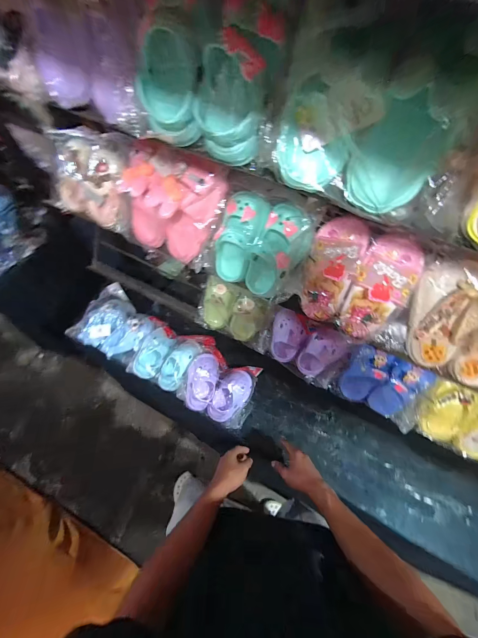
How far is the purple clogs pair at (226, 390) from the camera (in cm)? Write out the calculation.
Endpoints: (186, 372), (252, 396)
Physical span ≈ 20.6 cm
Span in pixels = √((252 − 186)² + (396 − 372)²) = 70 px
Focal length ≈ 270 px
Depth = focal length × physical span / span in pixels = 270 × 20.6 / 70 = 79.5 cm
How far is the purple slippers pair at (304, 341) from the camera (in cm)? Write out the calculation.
Endpoints: (273, 320), (347, 353)
Physical span ≈ 19.6 cm
Span in pixels = √((347 − 273)² + (353 − 320)²) = 81 px
Depth = focal length × physical span / span in pixels = 270 × 19.6 / 81 = 65.3 cm
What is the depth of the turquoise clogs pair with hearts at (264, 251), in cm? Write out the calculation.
Endpoints: (287, 201), (255, 295)
Physical span ≈ 17.6 cm
Span in pixels = √((287 − 255)² + (295 − 201)²) = 99 px
Depth = focal length × physical span / span in pixels = 270 × 17.6 / 99 = 48.0 cm
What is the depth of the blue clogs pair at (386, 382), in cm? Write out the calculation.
Endpoints: (351, 357), (424, 391)
Physical span ≈ 18.4 cm
Span in pixels = √((424 − 351)² + (391 − 357)²) = 81 px
Depth = focal length × physical span / span in pixels = 270 × 18.4 / 81 = 61.3 cm
